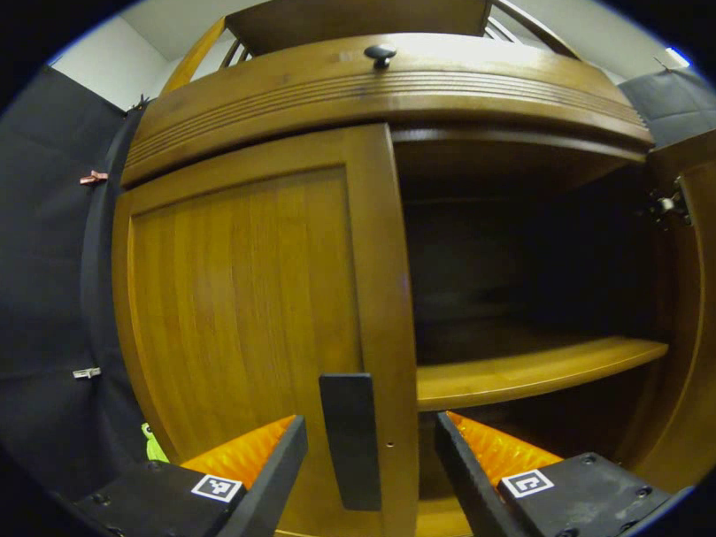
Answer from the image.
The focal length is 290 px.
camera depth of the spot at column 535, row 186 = 37cm.
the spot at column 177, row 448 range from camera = 20cm.
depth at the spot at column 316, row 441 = 18cm.
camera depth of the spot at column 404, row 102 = 18cm.
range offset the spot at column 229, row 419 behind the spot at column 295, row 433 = 7cm.
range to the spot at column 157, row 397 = 20cm.
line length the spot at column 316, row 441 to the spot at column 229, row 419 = 8cm.
